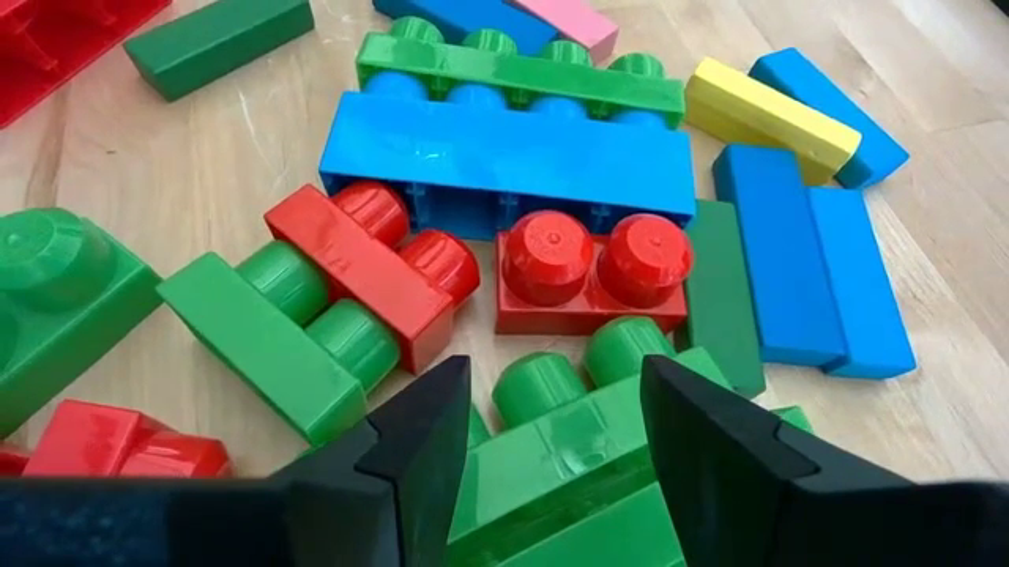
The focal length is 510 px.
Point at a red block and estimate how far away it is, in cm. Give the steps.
Pixel: (579, 281)
Opposite edges: (495, 273), (688, 273)
Span in the image = 688 - 495 = 193 px
Real span ≈ 6.0 cm
Distance from the camera = focal length · real span / span in the image = 510 · 6.0 / 193 = 15.9 cm
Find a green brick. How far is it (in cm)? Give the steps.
Pixel: (632, 85)
Opposite edges: (361, 48), (682, 98)
Span in the image = √((682 - 361)² + (98 - 48)²) = 325 px
Real span ≈ 12.4 cm
Distance from the camera = focal length · real span / span in the image = 510 · 12.4 / 325 = 19.5 cm
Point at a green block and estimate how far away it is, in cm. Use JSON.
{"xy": [226, 33], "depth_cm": 21.4}
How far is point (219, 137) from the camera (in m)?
0.208
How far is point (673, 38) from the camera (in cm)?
26.2
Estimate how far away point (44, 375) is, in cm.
15.1
